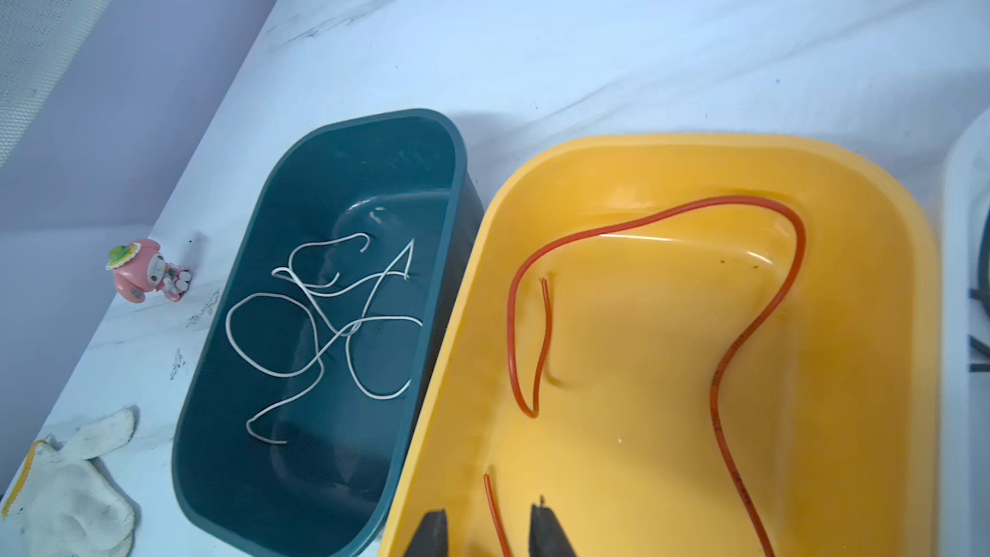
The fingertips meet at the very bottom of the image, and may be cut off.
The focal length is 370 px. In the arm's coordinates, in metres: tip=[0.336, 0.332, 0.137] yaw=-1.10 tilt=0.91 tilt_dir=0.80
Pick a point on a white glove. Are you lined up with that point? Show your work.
White glove: at (77, 513)
Spot straight below the gripper: (562, 499)
Error right in the image ≈ -0.412 m
Error up in the image ≈ -0.017 m
Image right, in the arm's axes = (cos(yaw), sin(yaw)) = (cos(-1.10), sin(-1.10)) = (0.454, -0.891)
Image up, in the arm's axes = (-sin(yaw), cos(yaw)) = (0.891, 0.454)
Move = error right × image right + error up × image up = -0.412 × (0.454, -0.891) + (-0.017) × (0.891, 0.454) = (-0.202, 0.359) m
Goal = tip + move = (0.336, 0.332) + (-0.202, 0.359) = (0.134, 0.691) m
Distance to move = √((-0.202)² + 0.359²) = 0.412 m
Lined up (within 0.02 m)? 0.412 ≥ 0.02, so no
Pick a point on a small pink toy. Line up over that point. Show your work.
Small pink toy: at (139, 267)
Spot straight below the gripper: (562, 499)
Error right in the image ≈ -0.368 m
Error up in the image ≈ 0.179 m
Image right, in the arm's axes = (cos(yaw), sin(yaw)) = (cos(-1.10), sin(-1.10)) = (0.454, -0.891)
Image up, in the arm's axes = (-sin(yaw), cos(yaw)) = (0.891, 0.454)
Move = error right × image right + error up × image up = -0.368 × (0.454, -0.891) + 0.179 × (0.891, 0.454) = (-0.008, 0.409) m
Goal = tip + move = (0.336, 0.332) + (-0.008, 0.409) = (0.328, 0.741) m
Distance to move = √((-0.008)² + 0.409²) = 0.409 m
Lined up before moving (within 0.02 m)? 0.409 ≥ 0.02, so no
